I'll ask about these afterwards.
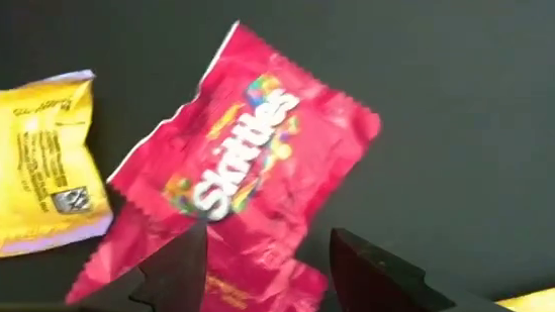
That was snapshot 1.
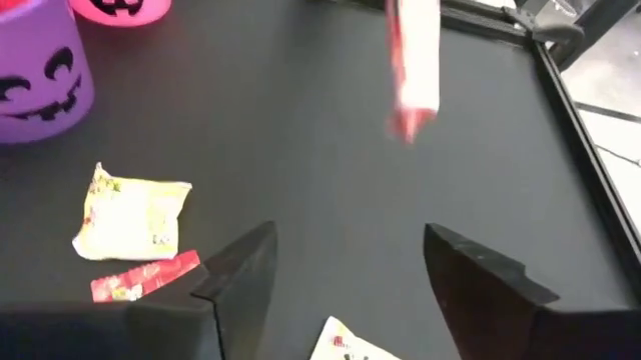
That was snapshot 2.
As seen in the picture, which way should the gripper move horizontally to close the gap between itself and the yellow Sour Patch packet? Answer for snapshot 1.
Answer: left
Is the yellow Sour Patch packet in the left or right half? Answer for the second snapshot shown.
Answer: left
